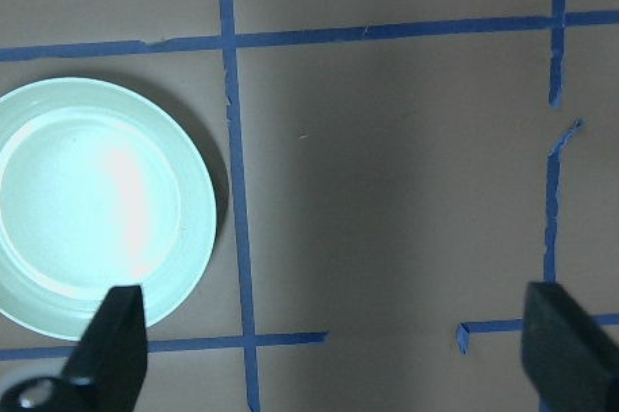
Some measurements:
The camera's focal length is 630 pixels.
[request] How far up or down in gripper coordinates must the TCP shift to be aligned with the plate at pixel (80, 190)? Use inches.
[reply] down: 2.3
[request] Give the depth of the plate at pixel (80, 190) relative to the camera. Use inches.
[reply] 18.7
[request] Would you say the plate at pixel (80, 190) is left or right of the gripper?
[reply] left
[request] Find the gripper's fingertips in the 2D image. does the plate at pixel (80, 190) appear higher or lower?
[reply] higher
